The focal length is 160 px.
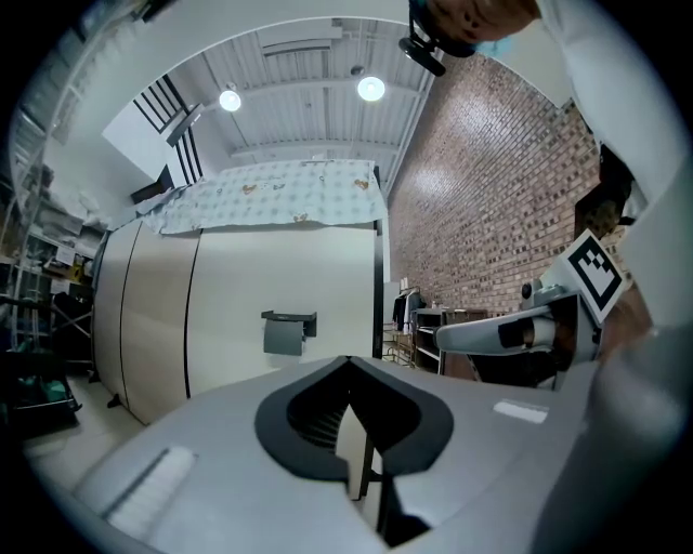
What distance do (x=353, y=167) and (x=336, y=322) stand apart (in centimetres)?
75.2

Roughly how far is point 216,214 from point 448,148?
333.9cm

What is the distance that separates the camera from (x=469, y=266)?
184.8 centimetres

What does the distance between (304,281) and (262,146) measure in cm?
581.9

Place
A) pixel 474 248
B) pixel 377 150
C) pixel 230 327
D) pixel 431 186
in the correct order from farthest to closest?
pixel 377 150
pixel 431 186
pixel 474 248
pixel 230 327

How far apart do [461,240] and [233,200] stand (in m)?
2.60

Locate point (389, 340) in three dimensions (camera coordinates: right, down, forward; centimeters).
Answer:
(101.6, 148.8, 352.5)

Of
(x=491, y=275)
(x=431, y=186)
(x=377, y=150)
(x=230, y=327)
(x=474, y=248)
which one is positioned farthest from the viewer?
(x=377, y=150)

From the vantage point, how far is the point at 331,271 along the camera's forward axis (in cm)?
63.9

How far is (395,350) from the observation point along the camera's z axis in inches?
130.34

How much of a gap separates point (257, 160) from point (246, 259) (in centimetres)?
570.4

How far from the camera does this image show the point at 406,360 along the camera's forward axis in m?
2.84

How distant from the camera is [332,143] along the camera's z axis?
404.7cm

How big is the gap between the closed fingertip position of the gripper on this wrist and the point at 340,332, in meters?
0.51

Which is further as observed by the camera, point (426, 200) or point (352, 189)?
point (426, 200)

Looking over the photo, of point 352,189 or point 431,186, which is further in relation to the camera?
point 431,186

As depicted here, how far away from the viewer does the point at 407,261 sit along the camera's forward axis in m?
4.01

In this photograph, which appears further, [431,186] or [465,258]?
[431,186]

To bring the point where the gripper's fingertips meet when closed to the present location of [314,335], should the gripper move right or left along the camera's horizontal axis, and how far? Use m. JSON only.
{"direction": "left", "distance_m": 0.123}

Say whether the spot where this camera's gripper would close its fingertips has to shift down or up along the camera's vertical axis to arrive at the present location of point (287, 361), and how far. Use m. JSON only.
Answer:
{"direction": "down", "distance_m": 0.282}

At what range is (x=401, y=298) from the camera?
140.59 inches

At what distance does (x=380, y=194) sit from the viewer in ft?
2.14

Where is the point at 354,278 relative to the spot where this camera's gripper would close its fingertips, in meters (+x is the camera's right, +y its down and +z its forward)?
(0.030, -0.042, 0.524)

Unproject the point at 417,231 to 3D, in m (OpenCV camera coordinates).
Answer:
(1.668, -1.033, 3.502)

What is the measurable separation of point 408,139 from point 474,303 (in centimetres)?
451.9

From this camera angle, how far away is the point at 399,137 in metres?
3.80

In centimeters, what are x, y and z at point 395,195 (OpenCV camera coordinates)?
(170.9, -271.6, 502.8)
